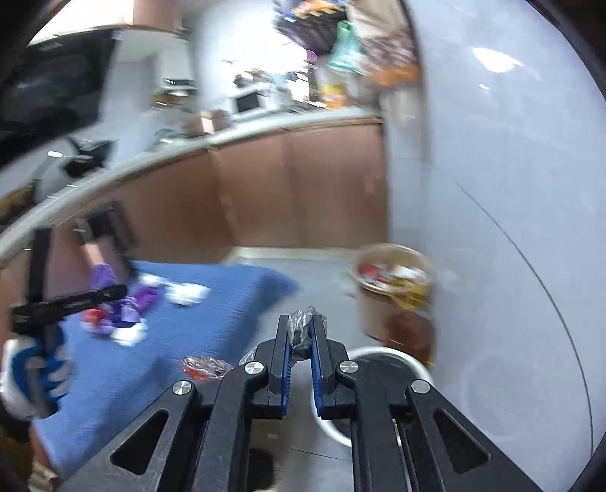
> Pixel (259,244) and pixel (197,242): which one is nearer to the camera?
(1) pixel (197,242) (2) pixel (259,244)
(1)
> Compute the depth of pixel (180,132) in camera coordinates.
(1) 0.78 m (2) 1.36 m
(2)
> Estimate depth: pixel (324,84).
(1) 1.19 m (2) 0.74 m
(1)
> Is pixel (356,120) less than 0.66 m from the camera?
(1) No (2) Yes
(1)
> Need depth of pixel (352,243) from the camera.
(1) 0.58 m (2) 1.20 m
(2)
